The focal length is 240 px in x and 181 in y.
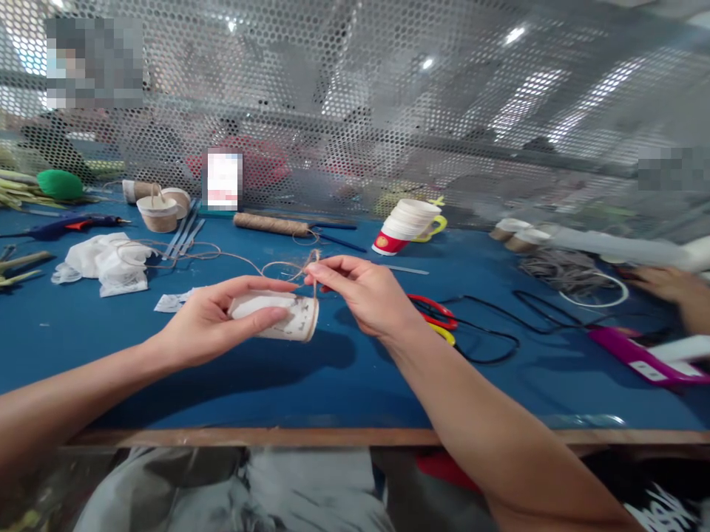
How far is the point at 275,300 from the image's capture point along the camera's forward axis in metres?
0.191

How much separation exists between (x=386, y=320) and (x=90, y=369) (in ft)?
0.756

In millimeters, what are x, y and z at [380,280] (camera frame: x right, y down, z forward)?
(19, 18, 230)

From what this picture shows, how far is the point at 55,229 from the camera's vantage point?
242 mm

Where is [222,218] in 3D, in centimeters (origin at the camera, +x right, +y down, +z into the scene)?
(-29.4, -14.7, 47.2)

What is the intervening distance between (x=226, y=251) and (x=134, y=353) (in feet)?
0.931

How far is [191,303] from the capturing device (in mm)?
147

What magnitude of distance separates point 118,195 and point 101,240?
288mm

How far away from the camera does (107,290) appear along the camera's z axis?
21.9 centimetres

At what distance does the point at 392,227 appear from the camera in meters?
0.512

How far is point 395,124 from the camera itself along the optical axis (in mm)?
2676

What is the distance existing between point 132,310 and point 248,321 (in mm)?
199

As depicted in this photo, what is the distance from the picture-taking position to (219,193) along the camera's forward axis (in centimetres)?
50.5

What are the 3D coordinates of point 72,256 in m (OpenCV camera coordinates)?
(-0.372, -0.016, 0.211)

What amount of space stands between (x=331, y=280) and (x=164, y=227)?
1.214ft

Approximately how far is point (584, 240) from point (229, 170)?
3.175 ft

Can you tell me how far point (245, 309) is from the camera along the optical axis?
0.176 meters

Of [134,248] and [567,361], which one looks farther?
[567,361]

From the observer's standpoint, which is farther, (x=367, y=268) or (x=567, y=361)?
(x=567, y=361)

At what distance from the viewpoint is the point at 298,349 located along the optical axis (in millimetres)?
282
